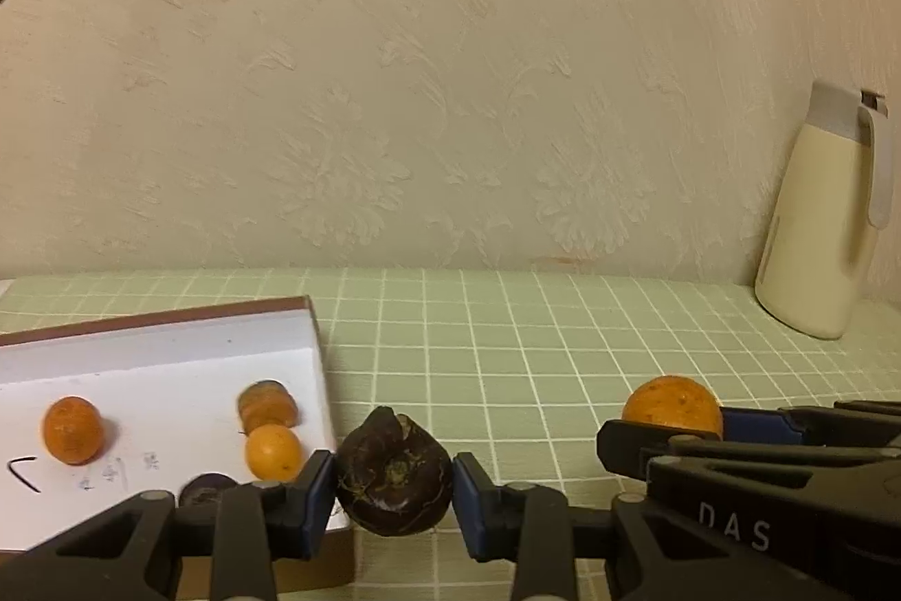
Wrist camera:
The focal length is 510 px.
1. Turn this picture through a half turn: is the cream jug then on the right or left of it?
Left.
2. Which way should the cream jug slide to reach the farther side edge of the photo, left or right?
Left.
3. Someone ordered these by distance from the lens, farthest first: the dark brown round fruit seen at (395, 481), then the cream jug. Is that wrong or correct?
Wrong.
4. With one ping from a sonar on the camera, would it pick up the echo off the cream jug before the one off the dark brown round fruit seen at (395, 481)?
No.
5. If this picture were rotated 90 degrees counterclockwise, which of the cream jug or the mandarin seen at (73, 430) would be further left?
The cream jug.
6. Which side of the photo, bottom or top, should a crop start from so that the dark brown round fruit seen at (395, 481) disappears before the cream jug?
Bottom.
